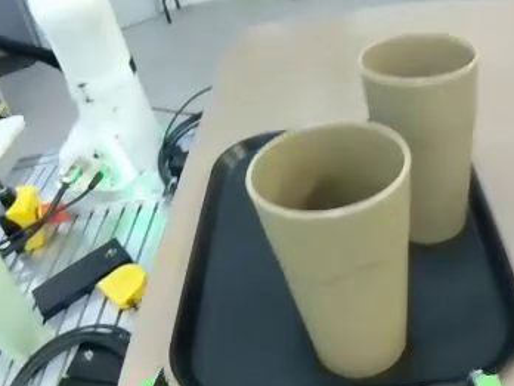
If the cup were picked up and set down at the tray at (x=240, y=349), it would have traveled across the image to the left.
The tray at (x=240, y=349) is the target; the vertical direction the cup needs to travel in the image is down.
